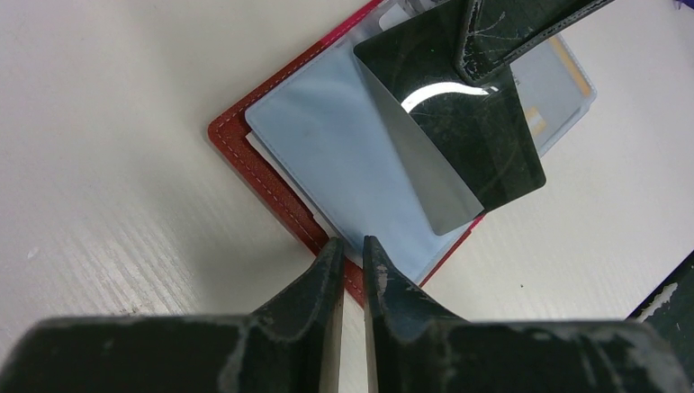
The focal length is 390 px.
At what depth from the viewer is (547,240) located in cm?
18.9

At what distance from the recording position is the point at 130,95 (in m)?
0.135

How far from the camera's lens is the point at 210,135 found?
14.0 centimetres

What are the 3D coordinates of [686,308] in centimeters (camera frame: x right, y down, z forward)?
(19.7, 6.5, 21.7)

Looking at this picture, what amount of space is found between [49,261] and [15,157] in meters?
0.034

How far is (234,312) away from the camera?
0.143 meters

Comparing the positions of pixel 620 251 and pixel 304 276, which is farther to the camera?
pixel 620 251

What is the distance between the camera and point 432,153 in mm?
158

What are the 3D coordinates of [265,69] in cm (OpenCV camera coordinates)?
(-3.1, -4.9, 15.0)

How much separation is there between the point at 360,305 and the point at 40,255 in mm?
111

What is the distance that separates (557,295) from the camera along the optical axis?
0.190 meters

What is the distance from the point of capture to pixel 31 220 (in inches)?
4.94

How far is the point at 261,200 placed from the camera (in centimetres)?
14.7

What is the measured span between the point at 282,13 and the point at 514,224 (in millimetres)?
139

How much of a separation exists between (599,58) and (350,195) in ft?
0.536

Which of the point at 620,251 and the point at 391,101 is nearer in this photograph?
the point at 391,101

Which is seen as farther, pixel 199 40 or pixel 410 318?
pixel 199 40

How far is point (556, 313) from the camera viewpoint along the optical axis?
0.190 metres

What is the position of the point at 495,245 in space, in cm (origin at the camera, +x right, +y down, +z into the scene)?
(6.9, 2.3, 17.9)

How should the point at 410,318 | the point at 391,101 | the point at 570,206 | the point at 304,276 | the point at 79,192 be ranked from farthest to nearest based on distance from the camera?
the point at 570,206
the point at 391,101
the point at 79,192
the point at 304,276
the point at 410,318

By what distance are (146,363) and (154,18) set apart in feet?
0.464

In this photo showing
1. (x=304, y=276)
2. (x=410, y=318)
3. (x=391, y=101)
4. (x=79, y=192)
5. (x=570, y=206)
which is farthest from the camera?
(x=570, y=206)

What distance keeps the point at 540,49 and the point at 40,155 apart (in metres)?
0.194
